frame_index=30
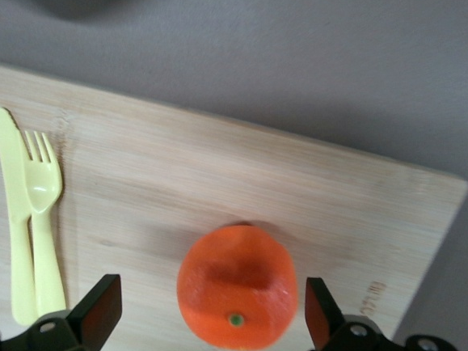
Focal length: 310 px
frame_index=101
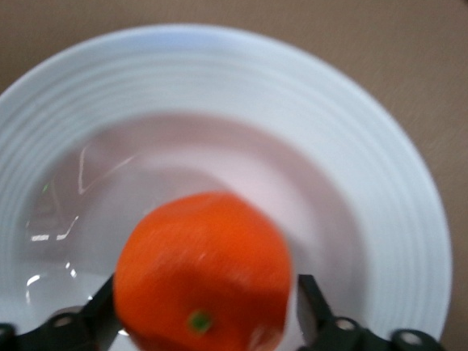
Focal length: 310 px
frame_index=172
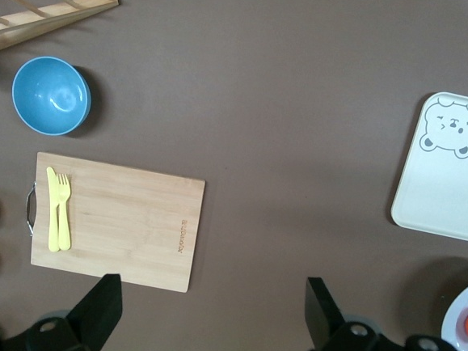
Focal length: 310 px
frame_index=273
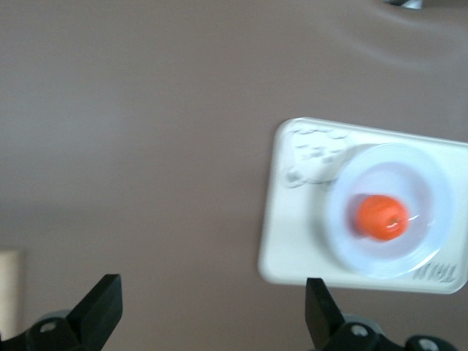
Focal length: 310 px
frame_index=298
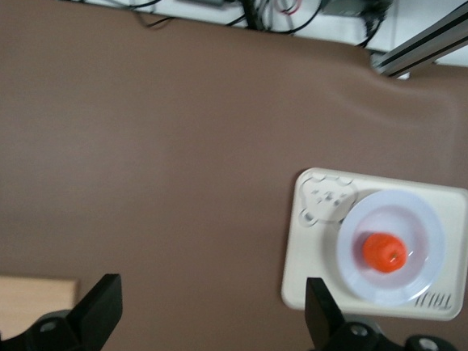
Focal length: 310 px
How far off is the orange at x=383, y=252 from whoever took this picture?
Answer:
approximately 22.4 inches
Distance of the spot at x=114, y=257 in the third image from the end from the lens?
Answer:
approximately 25.1 inches
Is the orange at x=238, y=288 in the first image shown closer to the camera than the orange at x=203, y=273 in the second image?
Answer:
nope
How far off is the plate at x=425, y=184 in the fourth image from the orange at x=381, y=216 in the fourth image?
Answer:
approximately 5.0 inches
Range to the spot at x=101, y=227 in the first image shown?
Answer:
approximately 8.9 inches
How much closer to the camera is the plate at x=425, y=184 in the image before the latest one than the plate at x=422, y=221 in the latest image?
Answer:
3.5 inches
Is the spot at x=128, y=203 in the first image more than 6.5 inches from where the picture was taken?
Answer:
yep
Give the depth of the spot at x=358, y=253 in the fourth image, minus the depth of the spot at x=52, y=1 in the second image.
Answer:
15.6 inches
